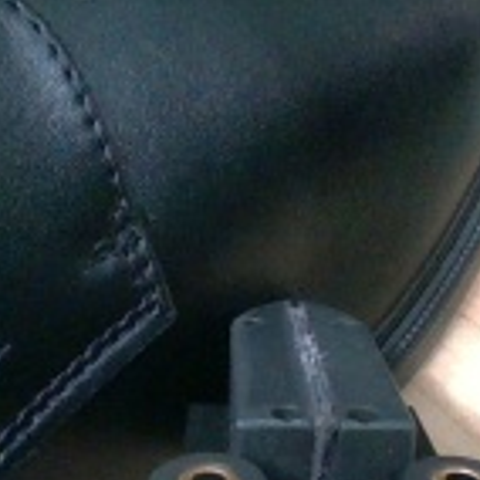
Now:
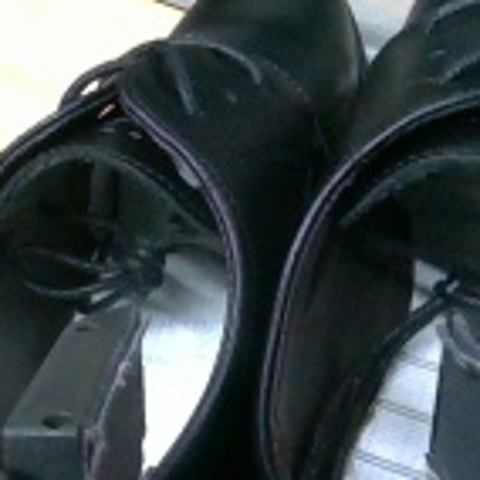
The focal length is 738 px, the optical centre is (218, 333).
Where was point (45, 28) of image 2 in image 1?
out of view
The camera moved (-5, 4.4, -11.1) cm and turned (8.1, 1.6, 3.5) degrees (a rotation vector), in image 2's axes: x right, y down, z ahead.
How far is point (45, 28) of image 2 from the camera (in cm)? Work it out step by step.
Same point in image 1: out of view, so can't triangulate
Estimated depth ≈ 37.2 cm
